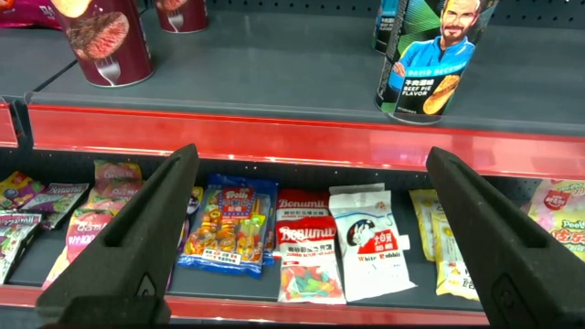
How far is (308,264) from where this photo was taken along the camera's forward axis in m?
0.567

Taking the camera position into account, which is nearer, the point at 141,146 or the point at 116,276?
the point at 116,276

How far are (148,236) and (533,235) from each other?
0.351 feet

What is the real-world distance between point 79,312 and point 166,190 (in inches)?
1.75

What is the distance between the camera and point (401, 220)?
26.31 inches

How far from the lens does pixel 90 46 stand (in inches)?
10.58

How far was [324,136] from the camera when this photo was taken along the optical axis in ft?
0.845

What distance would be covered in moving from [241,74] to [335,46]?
14.3cm

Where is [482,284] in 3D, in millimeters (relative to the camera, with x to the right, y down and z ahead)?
(59, 36, 91)

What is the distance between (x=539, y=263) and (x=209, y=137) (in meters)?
0.237

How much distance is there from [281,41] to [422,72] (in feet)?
0.705

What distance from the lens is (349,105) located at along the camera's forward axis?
0.278m

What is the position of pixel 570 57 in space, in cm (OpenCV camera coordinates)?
(37.6, -14.9, 39.7)

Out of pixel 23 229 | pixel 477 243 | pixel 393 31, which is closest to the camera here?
pixel 477 243

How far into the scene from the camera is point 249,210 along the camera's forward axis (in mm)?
636

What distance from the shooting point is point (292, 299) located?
545mm

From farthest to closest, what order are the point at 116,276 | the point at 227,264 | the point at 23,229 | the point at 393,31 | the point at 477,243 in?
the point at 23,229 → the point at 227,264 → the point at 393,31 → the point at 477,243 → the point at 116,276

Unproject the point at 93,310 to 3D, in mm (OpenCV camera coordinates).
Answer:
(-41, 29, 62)

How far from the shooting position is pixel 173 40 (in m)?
0.379

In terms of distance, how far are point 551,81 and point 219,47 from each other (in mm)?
391

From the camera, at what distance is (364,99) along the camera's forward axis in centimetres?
28.9

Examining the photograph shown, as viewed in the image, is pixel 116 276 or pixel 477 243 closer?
pixel 116 276

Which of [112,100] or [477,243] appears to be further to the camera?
[112,100]
